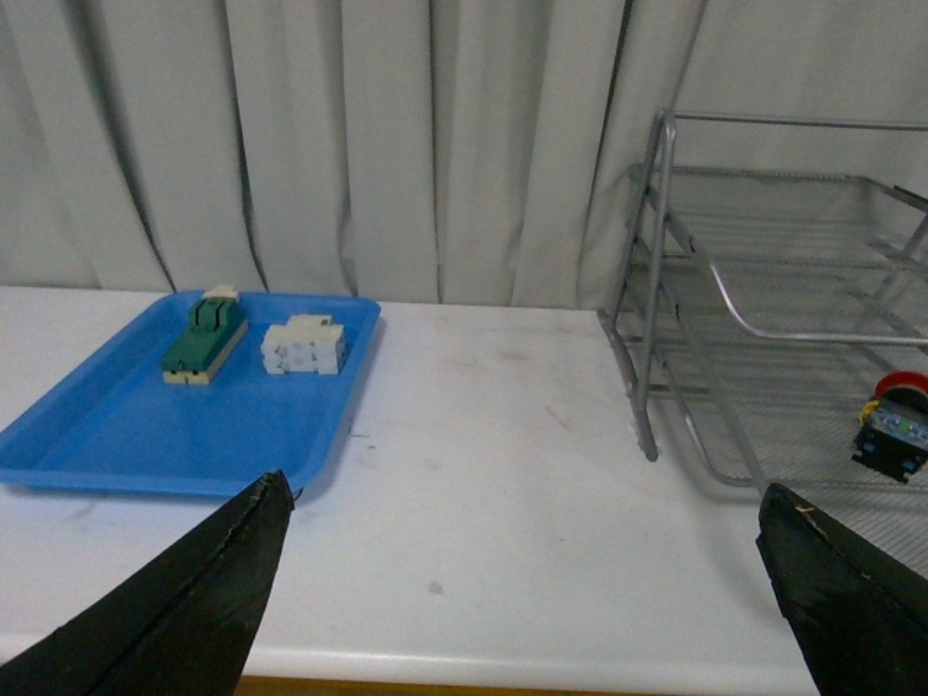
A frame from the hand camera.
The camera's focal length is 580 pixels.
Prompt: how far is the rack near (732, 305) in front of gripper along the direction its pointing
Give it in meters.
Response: 0.264 meters more.

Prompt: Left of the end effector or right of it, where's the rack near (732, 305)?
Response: Should be right.

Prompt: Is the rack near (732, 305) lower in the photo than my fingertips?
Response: No.

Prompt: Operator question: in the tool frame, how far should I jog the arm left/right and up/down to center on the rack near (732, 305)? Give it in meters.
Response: Shift 0.167 meters to the right and 0.089 meters down.

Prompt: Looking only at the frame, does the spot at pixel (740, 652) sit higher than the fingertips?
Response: No.

